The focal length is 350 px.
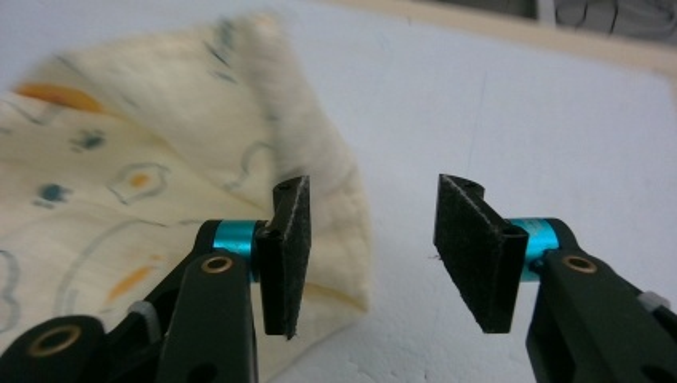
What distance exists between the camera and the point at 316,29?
0.932 ft

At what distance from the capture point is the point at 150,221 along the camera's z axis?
7.15 inches

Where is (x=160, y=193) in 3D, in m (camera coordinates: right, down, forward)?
(-0.097, 0.002, 0.189)

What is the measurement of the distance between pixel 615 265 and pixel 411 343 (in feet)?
0.365

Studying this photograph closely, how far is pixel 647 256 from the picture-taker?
0.173 metres

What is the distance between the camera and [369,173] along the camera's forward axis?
201 millimetres

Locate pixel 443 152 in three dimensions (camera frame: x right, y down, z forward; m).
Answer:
(0.064, -0.023, 0.210)

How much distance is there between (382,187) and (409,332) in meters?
0.078

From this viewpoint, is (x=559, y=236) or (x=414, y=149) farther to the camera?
(x=414, y=149)

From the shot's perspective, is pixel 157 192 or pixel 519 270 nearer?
pixel 519 270

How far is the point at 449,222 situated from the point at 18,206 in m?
0.221

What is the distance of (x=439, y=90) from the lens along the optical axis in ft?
0.796

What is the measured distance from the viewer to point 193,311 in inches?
2.13

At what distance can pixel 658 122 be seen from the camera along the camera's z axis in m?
0.227

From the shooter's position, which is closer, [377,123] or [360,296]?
[360,296]

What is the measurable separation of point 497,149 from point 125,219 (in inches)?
8.50

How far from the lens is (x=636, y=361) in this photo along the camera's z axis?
0.047 m

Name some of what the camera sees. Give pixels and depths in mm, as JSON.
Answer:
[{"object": "cloth", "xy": [162, 192], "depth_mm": 190}]
